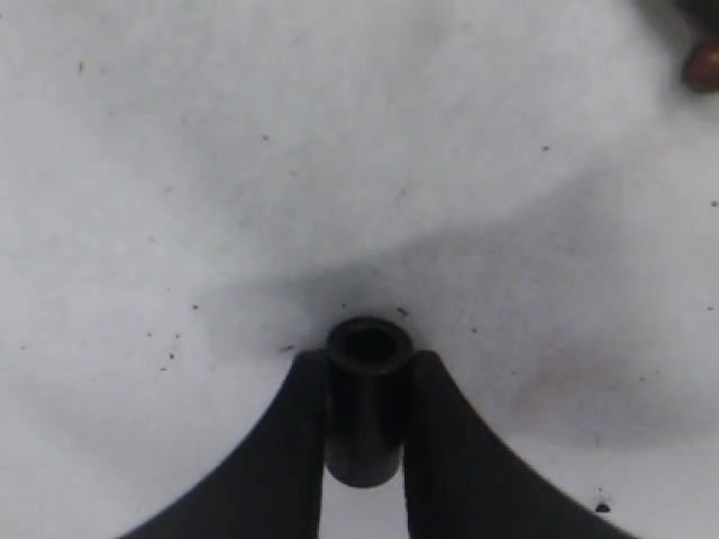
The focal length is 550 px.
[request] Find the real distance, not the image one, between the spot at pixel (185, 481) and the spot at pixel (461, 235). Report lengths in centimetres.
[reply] 10.7 centimetres
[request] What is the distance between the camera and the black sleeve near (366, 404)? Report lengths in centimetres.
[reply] 10.5 centimetres
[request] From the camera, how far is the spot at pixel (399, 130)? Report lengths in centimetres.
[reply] 10.2 centimetres
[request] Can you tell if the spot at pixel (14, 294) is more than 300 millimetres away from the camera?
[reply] no
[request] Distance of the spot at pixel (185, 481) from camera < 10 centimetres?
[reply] no
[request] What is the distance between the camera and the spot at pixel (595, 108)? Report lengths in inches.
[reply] 3.9 inches
